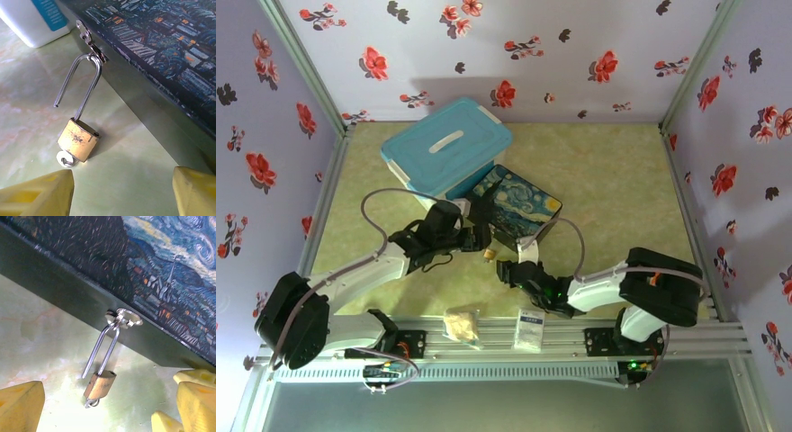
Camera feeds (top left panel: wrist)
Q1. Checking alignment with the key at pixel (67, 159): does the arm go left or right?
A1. Left

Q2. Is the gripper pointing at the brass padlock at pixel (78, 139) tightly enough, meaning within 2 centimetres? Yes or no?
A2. No

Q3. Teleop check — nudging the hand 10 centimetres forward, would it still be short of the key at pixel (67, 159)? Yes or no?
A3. No

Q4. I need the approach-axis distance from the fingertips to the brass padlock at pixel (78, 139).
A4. 4.8 centimetres

